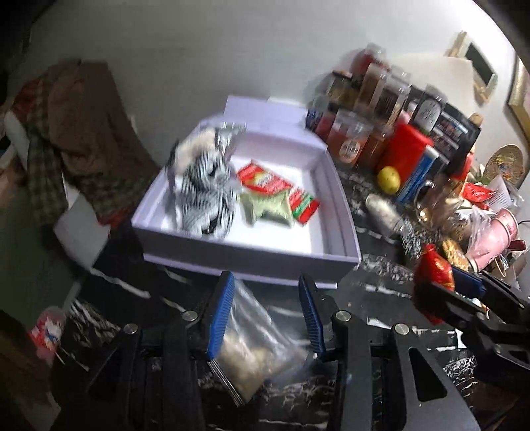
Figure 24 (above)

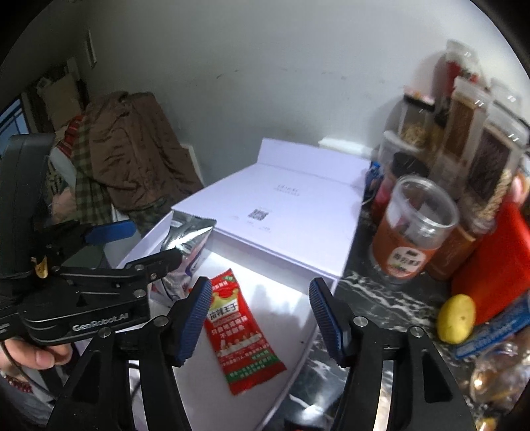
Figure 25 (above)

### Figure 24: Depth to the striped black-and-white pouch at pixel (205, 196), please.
199mm

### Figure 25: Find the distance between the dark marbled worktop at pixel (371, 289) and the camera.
217mm

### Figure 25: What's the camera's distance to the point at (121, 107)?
492mm

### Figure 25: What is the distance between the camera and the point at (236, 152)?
611mm

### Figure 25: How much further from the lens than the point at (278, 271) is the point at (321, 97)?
128mm

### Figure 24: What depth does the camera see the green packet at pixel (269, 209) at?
255mm

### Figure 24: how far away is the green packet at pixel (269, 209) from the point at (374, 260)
169mm

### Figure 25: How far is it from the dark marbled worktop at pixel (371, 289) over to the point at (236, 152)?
547mm

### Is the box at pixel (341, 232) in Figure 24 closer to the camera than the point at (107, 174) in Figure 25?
yes

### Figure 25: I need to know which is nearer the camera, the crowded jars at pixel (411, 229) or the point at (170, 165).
the crowded jars at pixel (411, 229)

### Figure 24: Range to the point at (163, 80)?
505mm

